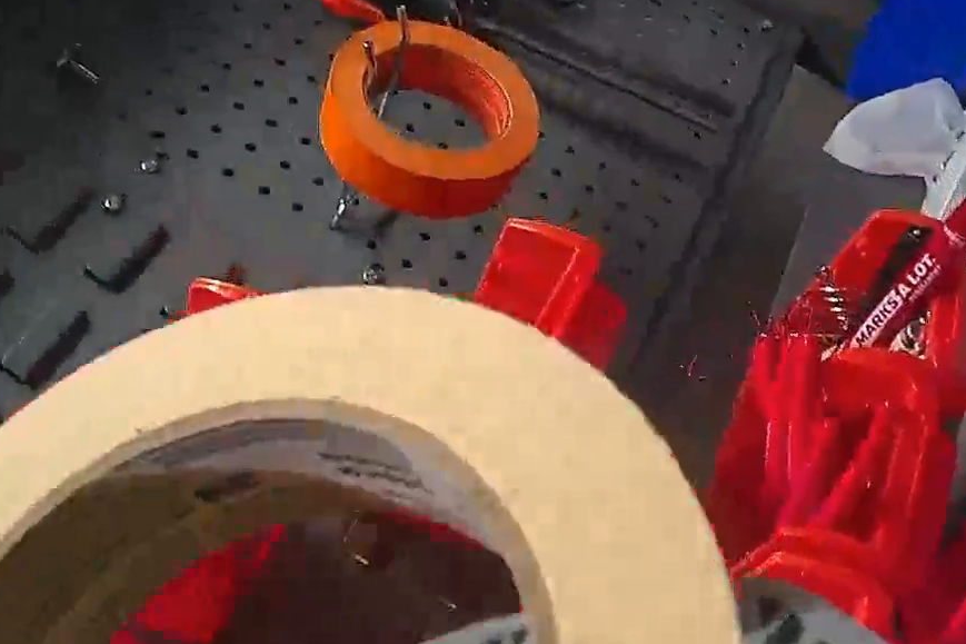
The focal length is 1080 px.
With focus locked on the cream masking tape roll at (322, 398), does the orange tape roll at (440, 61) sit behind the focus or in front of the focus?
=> behind the focus
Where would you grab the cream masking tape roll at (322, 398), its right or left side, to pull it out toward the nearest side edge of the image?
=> left
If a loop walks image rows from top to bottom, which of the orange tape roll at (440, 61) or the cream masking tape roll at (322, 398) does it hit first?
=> the orange tape roll
